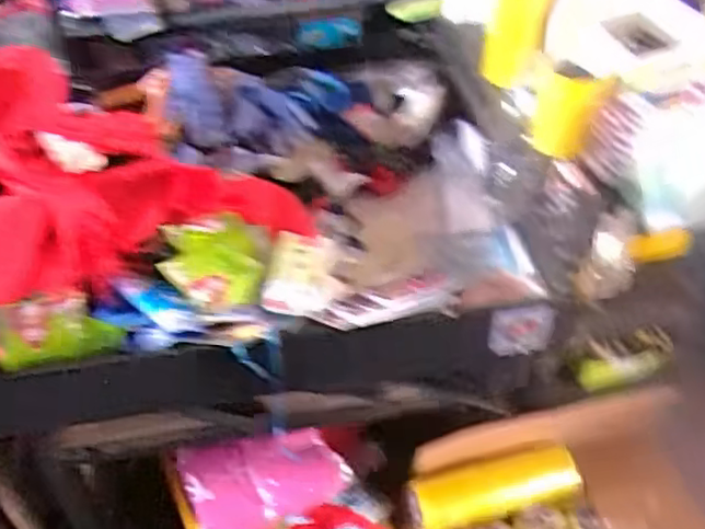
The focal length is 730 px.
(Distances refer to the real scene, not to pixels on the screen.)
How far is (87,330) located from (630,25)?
994mm

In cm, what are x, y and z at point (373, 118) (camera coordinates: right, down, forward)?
(4.3, -29.6, 148.2)

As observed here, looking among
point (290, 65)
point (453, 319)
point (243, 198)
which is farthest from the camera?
point (290, 65)

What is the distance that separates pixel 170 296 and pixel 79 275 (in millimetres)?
145

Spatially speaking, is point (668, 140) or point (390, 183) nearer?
point (668, 140)

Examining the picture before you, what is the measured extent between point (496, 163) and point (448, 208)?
0.373ft

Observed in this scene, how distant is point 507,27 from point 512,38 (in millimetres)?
24

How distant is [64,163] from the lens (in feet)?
3.583

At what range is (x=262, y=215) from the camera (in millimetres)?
1246

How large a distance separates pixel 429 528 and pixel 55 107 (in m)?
1.046

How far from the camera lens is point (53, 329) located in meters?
1.045

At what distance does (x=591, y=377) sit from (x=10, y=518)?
45.15 inches

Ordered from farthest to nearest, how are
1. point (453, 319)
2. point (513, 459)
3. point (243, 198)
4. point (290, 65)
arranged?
point (290, 65) > point (513, 459) > point (243, 198) > point (453, 319)

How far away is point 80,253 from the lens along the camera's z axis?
1054 millimetres

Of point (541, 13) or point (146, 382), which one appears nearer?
point (146, 382)

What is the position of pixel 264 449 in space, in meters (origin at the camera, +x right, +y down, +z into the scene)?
(-0.163, 0.341, 1.336)

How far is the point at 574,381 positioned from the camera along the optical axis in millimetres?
1389

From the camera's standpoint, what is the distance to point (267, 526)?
4.334 ft

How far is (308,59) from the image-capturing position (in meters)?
1.793

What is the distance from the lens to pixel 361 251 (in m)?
1.262

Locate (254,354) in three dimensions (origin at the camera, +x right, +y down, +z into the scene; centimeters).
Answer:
(-13.6, 12.5, 100.5)

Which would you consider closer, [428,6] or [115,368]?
[115,368]

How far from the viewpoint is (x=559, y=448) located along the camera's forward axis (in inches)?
54.19
